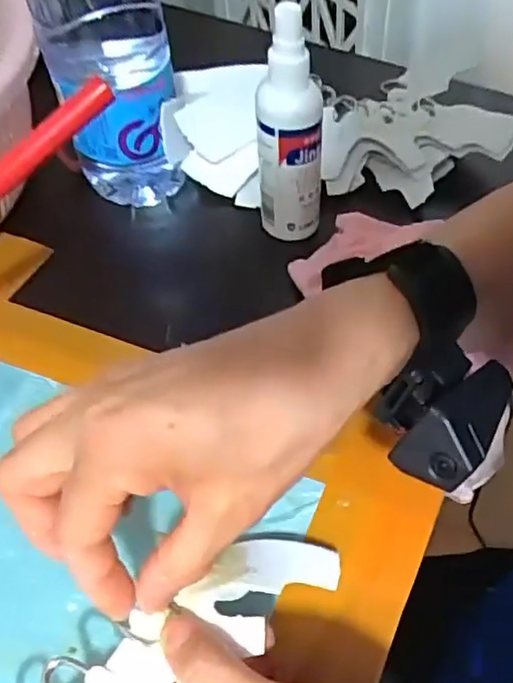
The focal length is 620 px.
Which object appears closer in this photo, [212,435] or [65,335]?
[212,435]

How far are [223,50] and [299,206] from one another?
307 mm

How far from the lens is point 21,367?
37.5 centimetres

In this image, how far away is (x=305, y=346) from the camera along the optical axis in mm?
215

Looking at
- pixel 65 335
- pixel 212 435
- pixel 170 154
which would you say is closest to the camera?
pixel 212 435

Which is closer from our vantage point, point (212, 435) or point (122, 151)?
point (212, 435)

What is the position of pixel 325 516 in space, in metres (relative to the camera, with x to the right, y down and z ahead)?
(0.036, 0.091, 0.306)

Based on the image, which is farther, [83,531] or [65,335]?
[65,335]

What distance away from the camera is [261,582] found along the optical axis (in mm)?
255

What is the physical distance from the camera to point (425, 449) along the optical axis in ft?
0.760

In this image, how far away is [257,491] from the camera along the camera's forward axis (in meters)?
0.208

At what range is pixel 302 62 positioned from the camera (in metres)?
0.366

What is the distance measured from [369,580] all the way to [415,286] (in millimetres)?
145

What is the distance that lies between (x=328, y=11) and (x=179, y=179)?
436mm

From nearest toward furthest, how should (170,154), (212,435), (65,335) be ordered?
(212,435), (65,335), (170,154)

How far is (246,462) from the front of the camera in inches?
8.00

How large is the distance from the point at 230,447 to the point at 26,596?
15.9 cm

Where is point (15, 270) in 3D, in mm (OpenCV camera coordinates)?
(-148, -39, 432)

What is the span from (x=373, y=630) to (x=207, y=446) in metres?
0.141

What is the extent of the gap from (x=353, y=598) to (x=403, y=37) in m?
0.725

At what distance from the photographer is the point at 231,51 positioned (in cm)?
65.4

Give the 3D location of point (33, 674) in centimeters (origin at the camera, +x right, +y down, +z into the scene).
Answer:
(-9.7, 14.8, 26.8)

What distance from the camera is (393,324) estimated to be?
0.226 m
